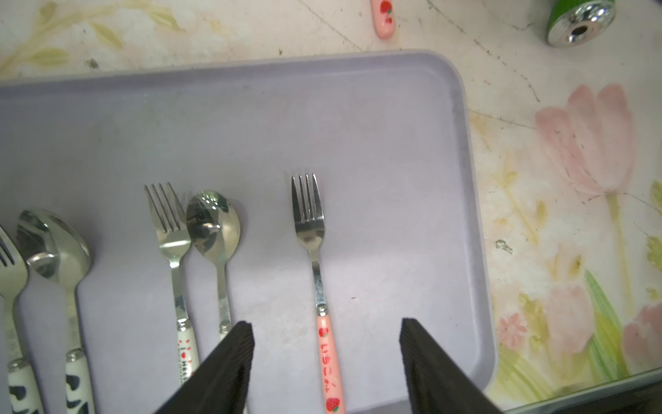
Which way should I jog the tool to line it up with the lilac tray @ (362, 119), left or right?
Right.
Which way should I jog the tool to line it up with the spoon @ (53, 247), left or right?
Left.
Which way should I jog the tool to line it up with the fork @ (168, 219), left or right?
Left.
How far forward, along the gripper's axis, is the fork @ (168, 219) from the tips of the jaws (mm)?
88 millimetres.
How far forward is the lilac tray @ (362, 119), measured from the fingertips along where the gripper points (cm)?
13.6 centimetres.
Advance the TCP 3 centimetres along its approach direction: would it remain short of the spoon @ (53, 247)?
Yep.
